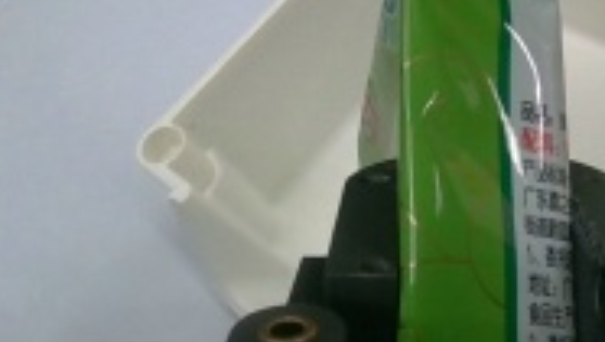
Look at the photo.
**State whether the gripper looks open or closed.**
closed on an item

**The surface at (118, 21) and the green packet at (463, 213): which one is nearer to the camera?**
The green packet at (463, 213) is in front.

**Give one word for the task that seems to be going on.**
packing

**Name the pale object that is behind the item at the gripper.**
a white plastic container

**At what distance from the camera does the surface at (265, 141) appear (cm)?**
It's about 31.0 centimetres away.

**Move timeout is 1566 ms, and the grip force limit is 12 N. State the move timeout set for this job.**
The move timeout is 1566 ms.

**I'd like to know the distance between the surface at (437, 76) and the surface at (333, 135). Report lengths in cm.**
Somewhere around 25.2 centimetres.

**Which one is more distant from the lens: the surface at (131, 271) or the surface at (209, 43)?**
I think the surface at (209, 43).

